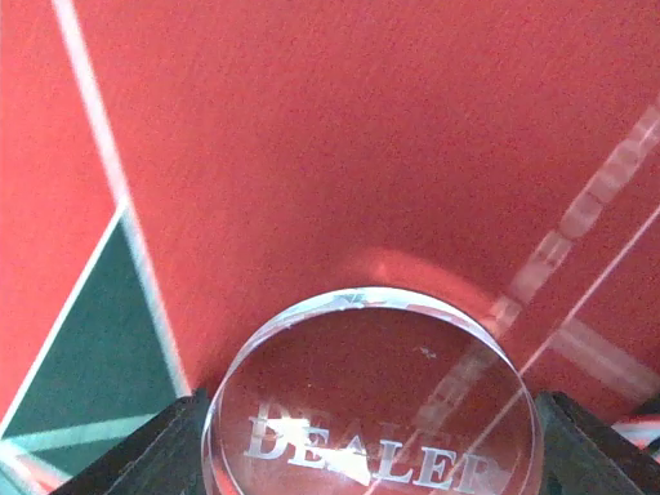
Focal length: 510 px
### What depth would a depth sensor at the camera report for the spot at <17, 169>?
Options: 34mm | 21mm | 55mm | 89mm
89mm

### Checking: how far is the spot at <147, 4> from the spot at <17, 169>?
Options: 109mm | 190mm | 63mm | 36mm
36mm

### How far into the scene is the spot at <172, 115>, counting from the camera?
Options: 84mm | 42mm | 59mm
84mm

### For this image, determine the depth of the spot at <284, 49>.
Options: 57mm | 80mm | 113mm
80mm

### Need depth of the spot at <147, 4> from the camera.
Options: 42mm | 80mm
80mm

